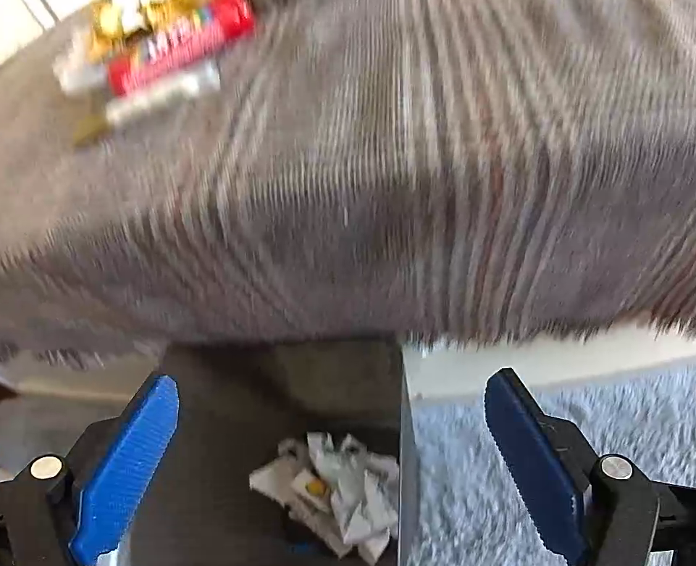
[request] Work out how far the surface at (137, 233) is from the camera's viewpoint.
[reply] 17.7 centimeters.
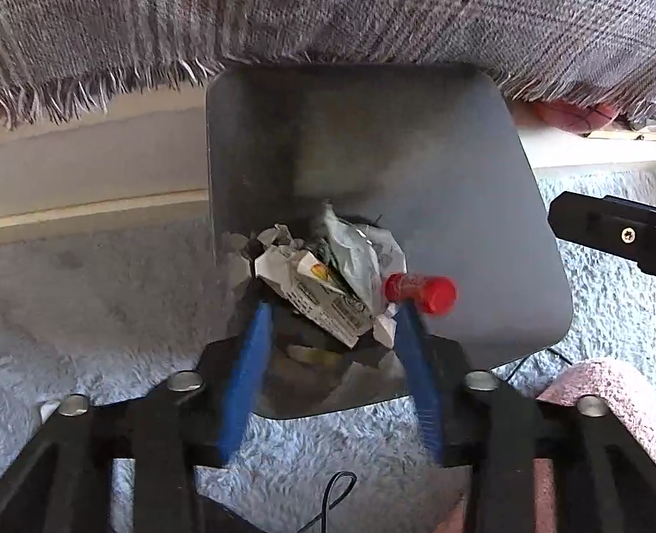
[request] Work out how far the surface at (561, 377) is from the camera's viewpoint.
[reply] 38.9 centimeters.
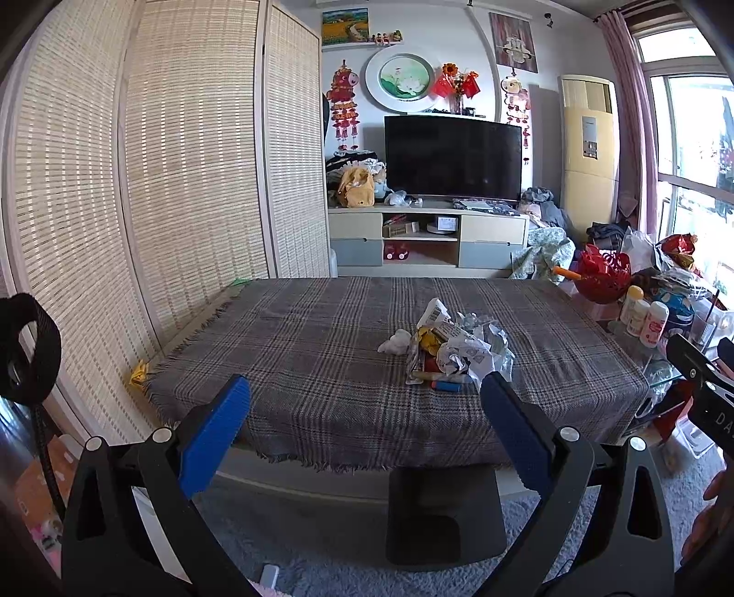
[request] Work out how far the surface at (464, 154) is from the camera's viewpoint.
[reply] 185.7 centimeters.
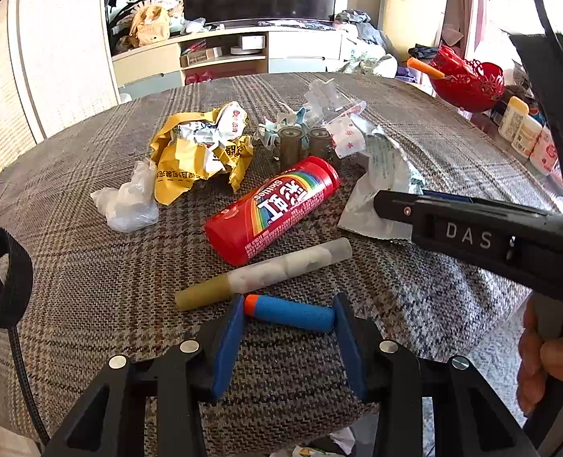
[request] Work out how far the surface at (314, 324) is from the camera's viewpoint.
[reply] 10.8 centimeters.
